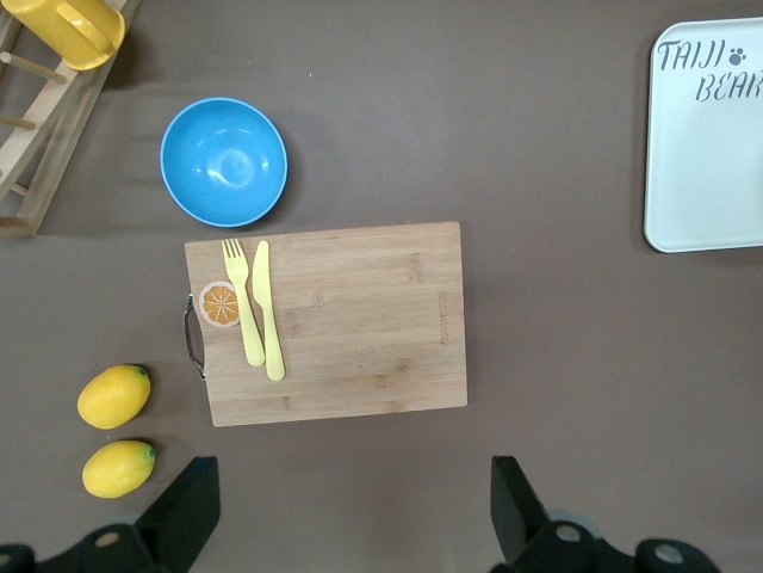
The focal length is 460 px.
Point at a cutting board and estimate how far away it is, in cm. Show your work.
Location: (370, 299)
Opposite edges: (201, 332), (463, 315)
Apparent span = √((463 - 201)² + (332 - 315)²) = 263 px
Actual span ≈ 32.4 cm
Distance from the camera = focal length · actual span / apparent span = 460 · 32.4 / 263 = 56.7 cm
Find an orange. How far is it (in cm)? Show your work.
Location: (218, 299)
Opposite edges: (216, 280), (221, 326)
Apparent span = √((221 - 216)² + (326 - 280)²) = 46 px
Actual span ≈ 5.5 cm
Distance from the camera = focal length · actual span / apparent span = 460 · 5.5 / 46 = 55.0 cm
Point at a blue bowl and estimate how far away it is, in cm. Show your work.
Location: (223, 152)
Opposite edges: (223, 98), (223, 226)
Apparent span = 226 - 98 = 128 px
Actual span ≈ 13.5 cm
Distance from the camera = focal length · actual span / apparent span = 460 · 13.5 / 128 = 48.5 cm
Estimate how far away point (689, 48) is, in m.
0.537
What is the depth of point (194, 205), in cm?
51.2
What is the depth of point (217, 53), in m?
0.520
